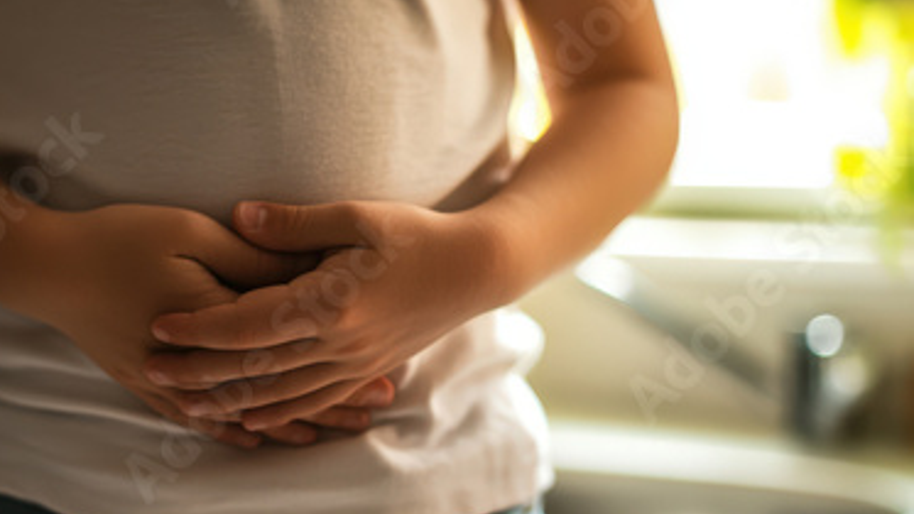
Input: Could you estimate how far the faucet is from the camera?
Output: 154 centimeters
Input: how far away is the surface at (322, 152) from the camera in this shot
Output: 93 centimeters
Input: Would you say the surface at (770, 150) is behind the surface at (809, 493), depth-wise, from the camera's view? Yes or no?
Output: Yes
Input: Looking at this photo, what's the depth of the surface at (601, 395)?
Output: 172 centimeters
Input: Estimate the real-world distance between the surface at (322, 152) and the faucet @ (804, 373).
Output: 72 centimeters
